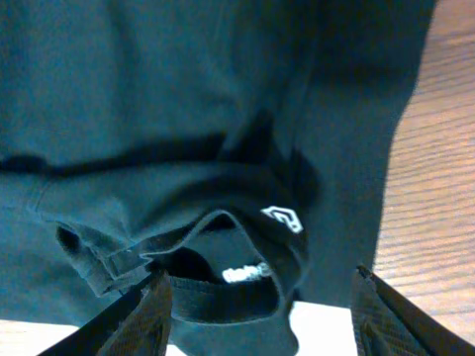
**The garment located at (133, 105) should sit in the middle of the final image. Trimming is not allowed, only adding canvas: which side, left or right?**
left

**Suppose you trimmed away the right half of the picture. Would most of the garment located at (133, 105) remain?**
yes

